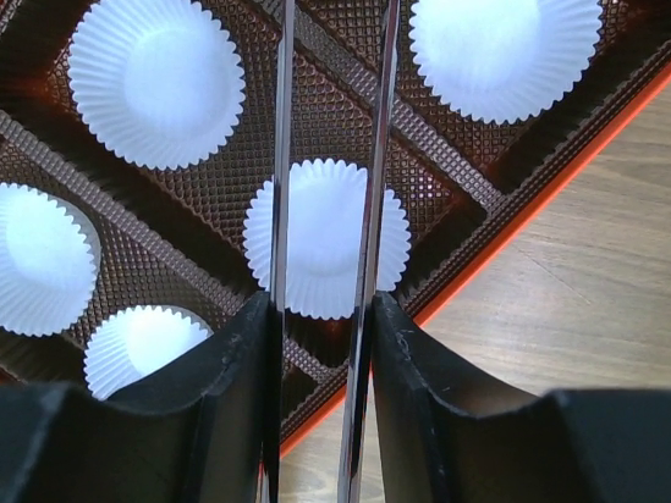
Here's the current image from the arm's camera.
the camera and the spot at pixel 100,316 more than 540 millimeters apart? True or false?
Answer:
false
Find the depth of the spot at pixel 263,337. I need it in millimeters. Reply in plain English.
Answer:
Looking through the camera, the spot at pixel 263,337 is about 121 millimeters away.
How far from the camera would you say the spot at pixel 296,12 is (millimeters)? Reply in plain English.
Answer:
The spot at pixel 296,12 has a depth from the camera of 173 millimeters.
